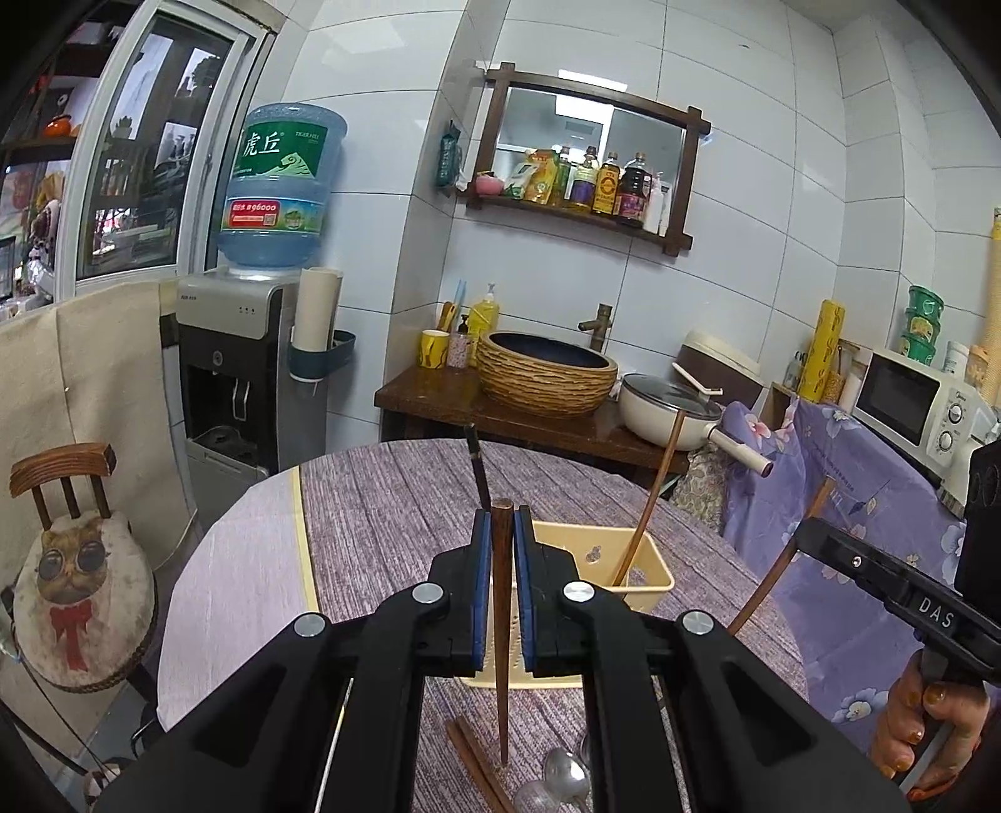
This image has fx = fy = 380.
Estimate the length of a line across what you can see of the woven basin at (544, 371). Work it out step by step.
Real size: about 36.0 cm
Opposite edges: (472, 358), (609, 394)
Size in the image = sqrt((609 - 472)^2 + (394 - 358)^2) = 142 px
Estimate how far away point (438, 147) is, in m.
0.804
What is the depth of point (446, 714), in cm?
25.0
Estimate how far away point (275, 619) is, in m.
0.286
